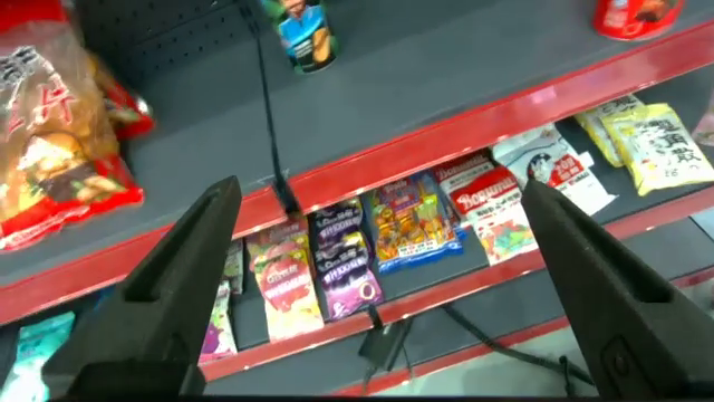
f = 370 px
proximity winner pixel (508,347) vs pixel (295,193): pixel (295,193)
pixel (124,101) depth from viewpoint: 47 cm
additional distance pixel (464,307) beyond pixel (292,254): 29 cm
